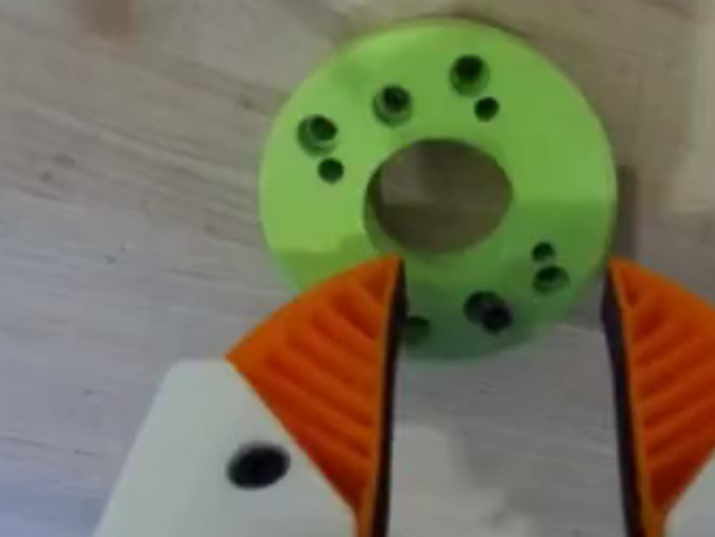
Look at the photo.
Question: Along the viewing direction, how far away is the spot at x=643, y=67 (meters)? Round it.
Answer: 0.20 meters or so.

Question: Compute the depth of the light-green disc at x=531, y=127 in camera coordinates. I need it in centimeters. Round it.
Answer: The camera is 19 centimeters from the light-green disc at x=531, y=127.

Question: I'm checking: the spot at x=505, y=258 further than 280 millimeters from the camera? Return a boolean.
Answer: False

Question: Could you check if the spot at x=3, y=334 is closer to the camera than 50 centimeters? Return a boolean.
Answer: True

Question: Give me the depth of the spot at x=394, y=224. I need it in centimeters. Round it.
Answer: The depth is 22 centimeters.

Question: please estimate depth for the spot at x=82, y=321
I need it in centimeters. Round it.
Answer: Approximately 24 centimeters.

